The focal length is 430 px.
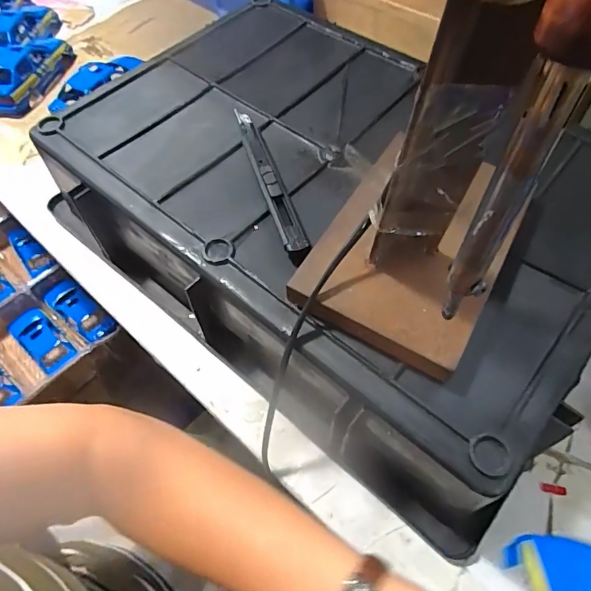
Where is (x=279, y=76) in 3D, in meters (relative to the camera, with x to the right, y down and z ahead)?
(-0.014, -0.189, 0.379)

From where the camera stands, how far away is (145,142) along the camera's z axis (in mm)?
339

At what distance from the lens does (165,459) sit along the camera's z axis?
0.256 meters

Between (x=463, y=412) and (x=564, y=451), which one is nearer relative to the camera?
(x=463, y=412)

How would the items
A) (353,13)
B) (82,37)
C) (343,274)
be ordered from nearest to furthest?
(343,274)
(353,13)
(82,37)

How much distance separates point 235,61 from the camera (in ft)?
1.285

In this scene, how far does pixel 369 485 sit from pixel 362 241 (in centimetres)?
16.0

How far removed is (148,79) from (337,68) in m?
0.162

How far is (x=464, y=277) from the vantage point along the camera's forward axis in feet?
0.520

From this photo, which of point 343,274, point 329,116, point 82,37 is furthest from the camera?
point 82,37

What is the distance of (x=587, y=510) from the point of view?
273 mm

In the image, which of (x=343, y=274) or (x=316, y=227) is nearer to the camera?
(x=343, y=274)

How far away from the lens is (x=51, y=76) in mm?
539

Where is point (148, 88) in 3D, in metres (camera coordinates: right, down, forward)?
(-0.124, -0.173, 0.368)

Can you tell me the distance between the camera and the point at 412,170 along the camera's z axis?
0.671ft

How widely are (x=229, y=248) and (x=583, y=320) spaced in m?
0.214

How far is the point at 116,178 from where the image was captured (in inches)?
12.52

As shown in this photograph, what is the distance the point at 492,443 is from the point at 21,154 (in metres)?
0.540

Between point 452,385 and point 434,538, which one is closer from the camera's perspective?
point 452,385

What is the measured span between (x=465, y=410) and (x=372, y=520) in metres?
0.107

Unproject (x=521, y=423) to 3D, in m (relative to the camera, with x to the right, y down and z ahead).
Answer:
(0.113, 0.064, 0.215)

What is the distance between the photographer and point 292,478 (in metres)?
0.290

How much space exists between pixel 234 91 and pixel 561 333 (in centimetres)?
30.9
